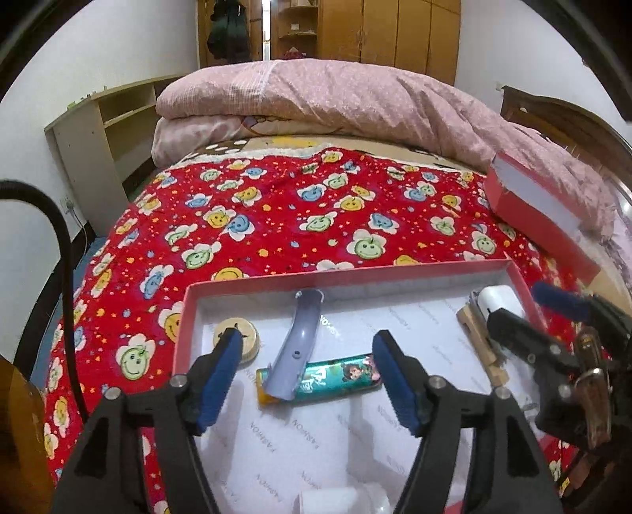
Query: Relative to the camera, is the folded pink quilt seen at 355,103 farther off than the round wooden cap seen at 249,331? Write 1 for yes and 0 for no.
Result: 1
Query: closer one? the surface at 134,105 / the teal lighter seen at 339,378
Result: The teal lighter seen at 339,378.
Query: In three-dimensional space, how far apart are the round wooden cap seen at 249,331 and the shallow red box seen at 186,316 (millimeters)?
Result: About 42 mm.
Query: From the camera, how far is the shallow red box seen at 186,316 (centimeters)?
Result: About 14 cm.
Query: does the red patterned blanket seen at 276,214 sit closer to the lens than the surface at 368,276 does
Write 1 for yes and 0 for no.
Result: 0
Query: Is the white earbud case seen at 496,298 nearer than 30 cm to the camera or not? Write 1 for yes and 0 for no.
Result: 1
